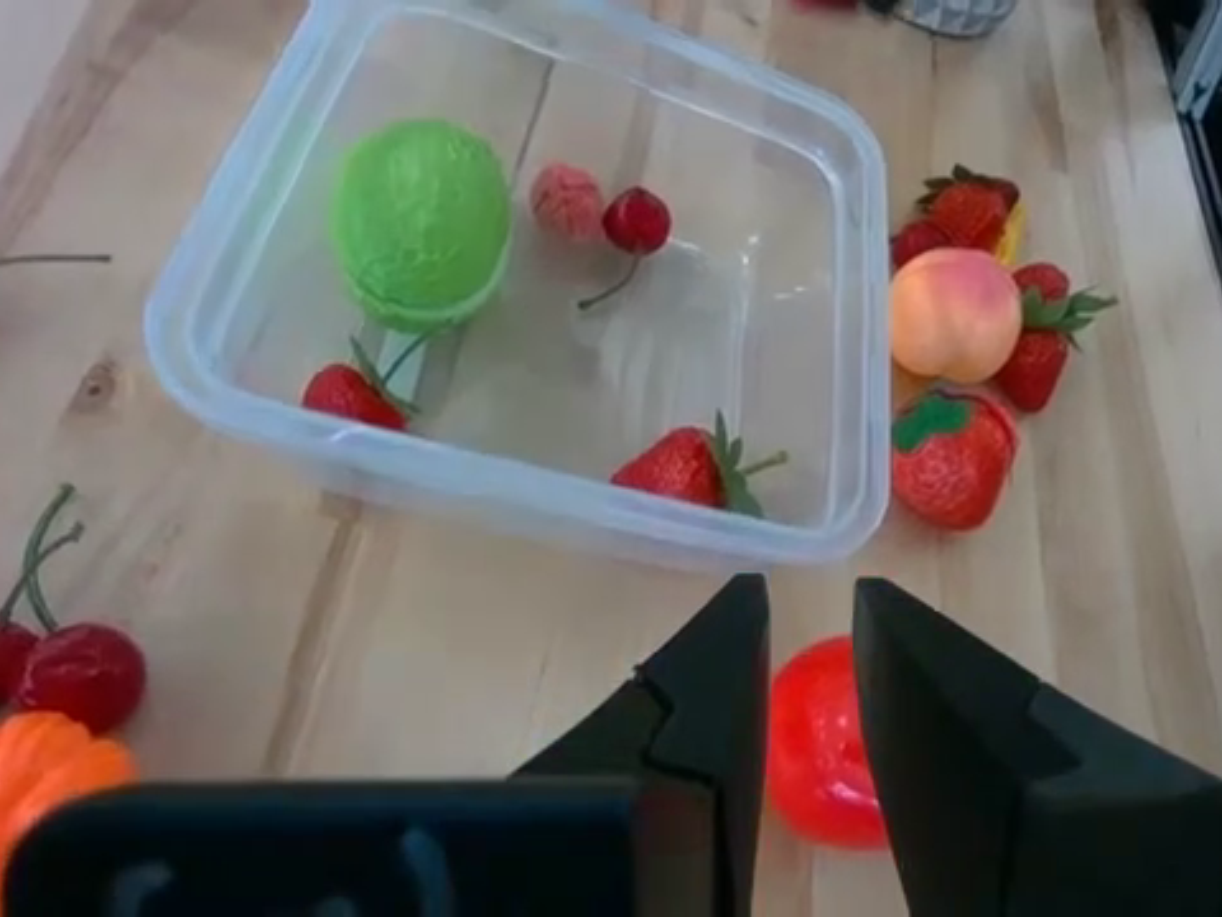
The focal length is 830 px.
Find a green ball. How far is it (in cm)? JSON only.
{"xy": [421, 217], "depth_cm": 22.0}
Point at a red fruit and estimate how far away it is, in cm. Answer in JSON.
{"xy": [808, 676], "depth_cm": 21.7}
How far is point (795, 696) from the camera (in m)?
0.215
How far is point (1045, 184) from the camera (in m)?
0.426
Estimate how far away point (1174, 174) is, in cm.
48.1
